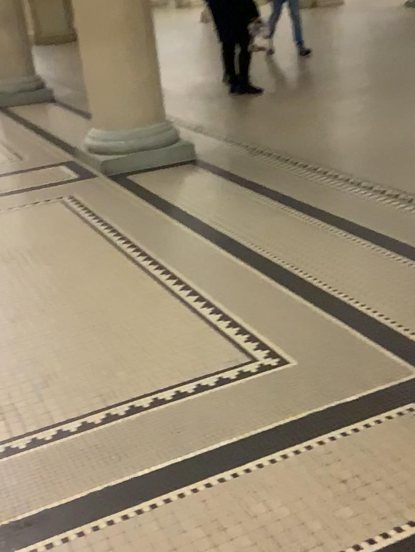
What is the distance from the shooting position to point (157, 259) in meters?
3.92

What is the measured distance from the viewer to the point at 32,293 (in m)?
3.71

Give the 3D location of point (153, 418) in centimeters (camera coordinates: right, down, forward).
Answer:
(-17, 45, 257)

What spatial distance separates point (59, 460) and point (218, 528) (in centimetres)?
61

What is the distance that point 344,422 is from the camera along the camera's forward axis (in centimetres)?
242

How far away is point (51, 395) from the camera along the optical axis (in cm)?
278

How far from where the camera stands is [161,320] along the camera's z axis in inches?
129

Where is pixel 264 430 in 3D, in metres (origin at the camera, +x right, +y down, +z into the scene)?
(0.17, 0.46, 2.43)

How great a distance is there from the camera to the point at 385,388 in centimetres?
257

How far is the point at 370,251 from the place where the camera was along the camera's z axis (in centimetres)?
372

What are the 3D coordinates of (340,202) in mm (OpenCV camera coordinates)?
(742, -412, 4473)

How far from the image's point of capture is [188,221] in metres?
4.42

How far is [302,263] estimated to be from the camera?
3670 millimetres
